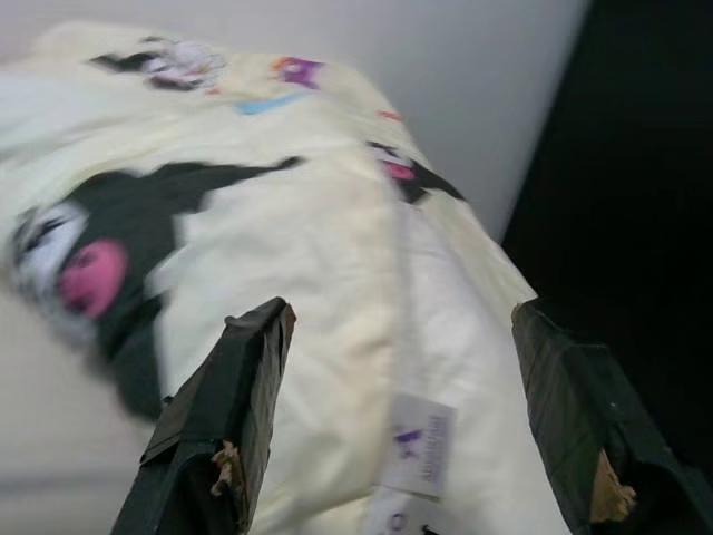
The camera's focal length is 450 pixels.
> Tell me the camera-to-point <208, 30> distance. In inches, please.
33 inches.
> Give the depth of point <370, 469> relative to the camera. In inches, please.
7 inches.
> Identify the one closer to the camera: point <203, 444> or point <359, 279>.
Point <203, 444>.
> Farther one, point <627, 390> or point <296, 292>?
Point <296, 292>.
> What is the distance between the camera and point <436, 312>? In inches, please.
9 inches.
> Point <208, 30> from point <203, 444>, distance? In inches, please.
37 inches.
